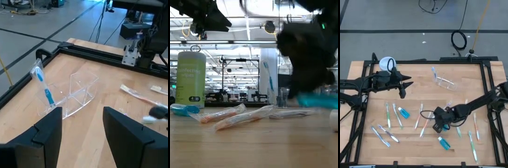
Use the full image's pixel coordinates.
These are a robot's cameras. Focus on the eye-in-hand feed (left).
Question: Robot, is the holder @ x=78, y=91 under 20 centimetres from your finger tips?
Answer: No.

